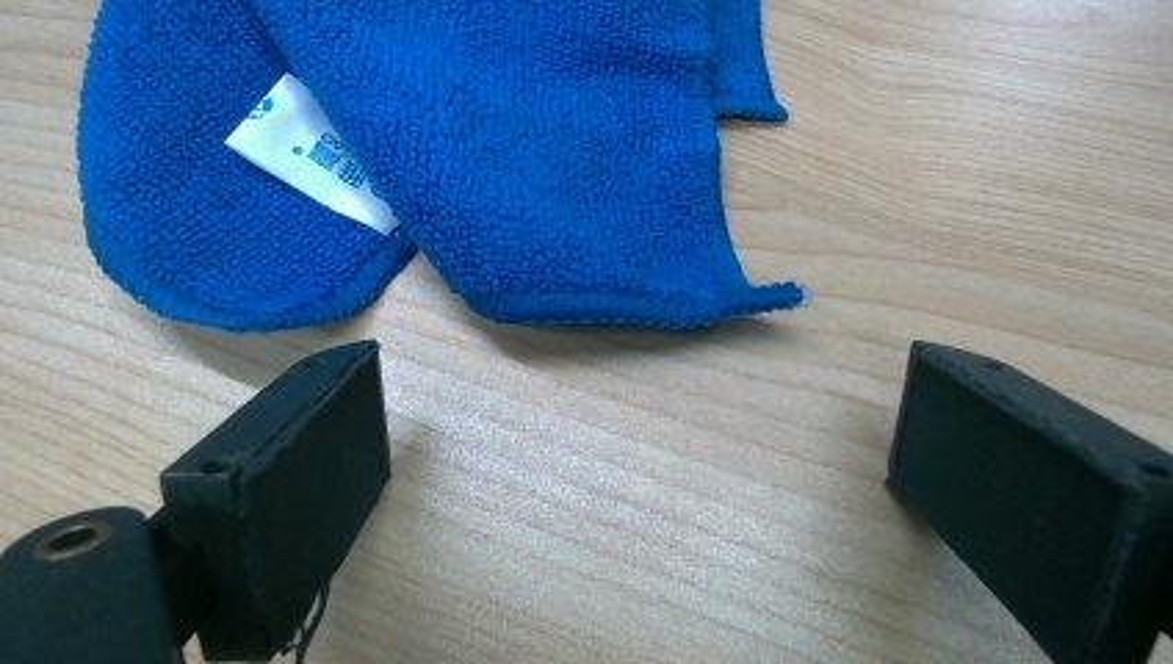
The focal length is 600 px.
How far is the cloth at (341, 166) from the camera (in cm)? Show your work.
Actual span ≈ 12.3 cm
Edge pixels: (78, 166), (717, 166)
Apparent span = 717 - 78 = 639 px
Depth = focal length * actual span / apparent span = 600 * 12.3 / 639 = 11.5 cm
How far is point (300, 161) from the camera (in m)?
0.121
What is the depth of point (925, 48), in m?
0.150
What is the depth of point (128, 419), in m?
0.106
